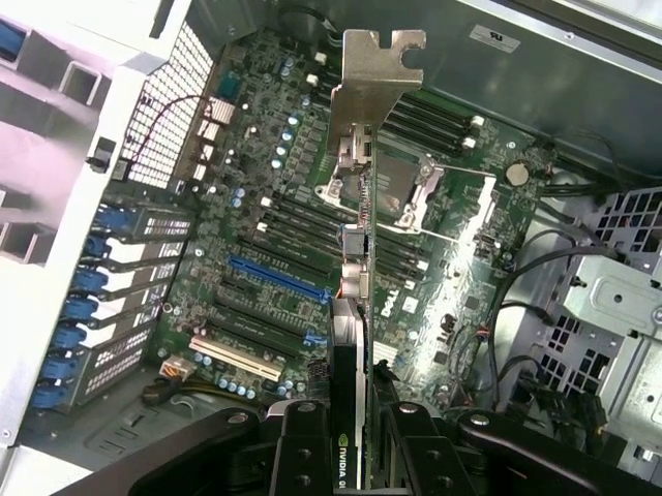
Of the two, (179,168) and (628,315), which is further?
(179,168)

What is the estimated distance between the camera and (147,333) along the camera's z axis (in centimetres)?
36.1

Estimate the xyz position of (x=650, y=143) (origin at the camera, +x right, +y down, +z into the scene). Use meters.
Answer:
(0.241, -0.083, 0.304)

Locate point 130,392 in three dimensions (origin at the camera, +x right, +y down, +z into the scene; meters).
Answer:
(-0.162, 0.113, 0.328)

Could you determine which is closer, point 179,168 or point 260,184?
point 179,168

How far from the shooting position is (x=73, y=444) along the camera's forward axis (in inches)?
9.78

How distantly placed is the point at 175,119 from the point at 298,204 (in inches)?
4.82

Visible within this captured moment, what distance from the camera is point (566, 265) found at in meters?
0.381

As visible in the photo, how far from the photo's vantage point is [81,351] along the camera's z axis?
26.8 cm

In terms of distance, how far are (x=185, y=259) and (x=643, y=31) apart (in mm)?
363

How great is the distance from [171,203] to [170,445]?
292mm

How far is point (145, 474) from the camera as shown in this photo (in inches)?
3.05

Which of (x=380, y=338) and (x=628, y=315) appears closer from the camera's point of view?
(x=628, y=315)

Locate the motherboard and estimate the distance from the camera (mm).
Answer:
[260, 207], 369 mm

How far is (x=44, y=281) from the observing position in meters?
0.224

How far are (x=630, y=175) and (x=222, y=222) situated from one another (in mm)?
371

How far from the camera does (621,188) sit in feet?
1.200

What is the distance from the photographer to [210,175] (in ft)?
1.200
